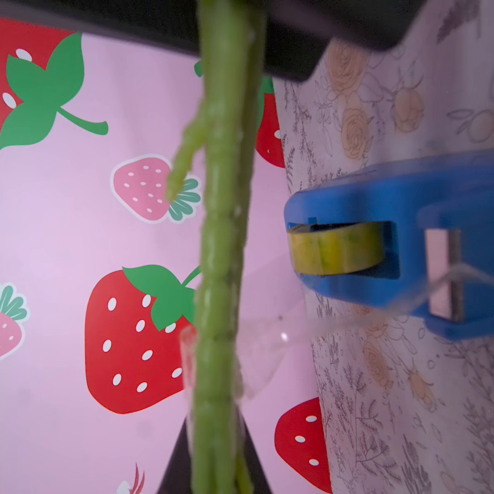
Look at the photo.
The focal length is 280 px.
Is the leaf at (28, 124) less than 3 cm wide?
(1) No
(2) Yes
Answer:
(1) No
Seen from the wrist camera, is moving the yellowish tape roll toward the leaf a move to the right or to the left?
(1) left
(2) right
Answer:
(1) left
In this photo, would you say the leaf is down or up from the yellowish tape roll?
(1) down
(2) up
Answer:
(2) up
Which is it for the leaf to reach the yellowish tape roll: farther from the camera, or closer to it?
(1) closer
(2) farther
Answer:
(1) closer
